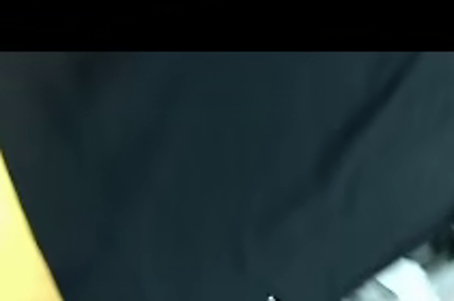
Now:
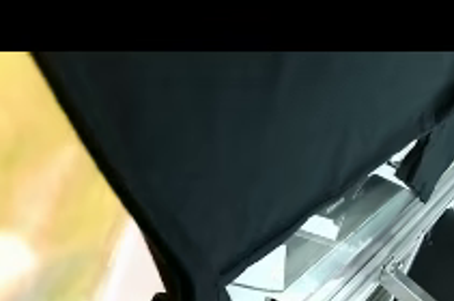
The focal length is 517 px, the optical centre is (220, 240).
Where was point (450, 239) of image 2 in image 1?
out of view
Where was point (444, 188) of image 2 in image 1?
out of view
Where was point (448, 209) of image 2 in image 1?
out of view
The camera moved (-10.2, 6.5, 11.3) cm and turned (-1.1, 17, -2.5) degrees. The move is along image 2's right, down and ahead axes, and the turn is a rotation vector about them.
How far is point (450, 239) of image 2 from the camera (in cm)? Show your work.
In image 1: out of view, so can't triangulate
Depth ≈ 64.1 cm
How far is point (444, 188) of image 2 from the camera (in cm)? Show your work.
In image 1: out of view, so can't triangulate
Depth ≈ 67.1 cm
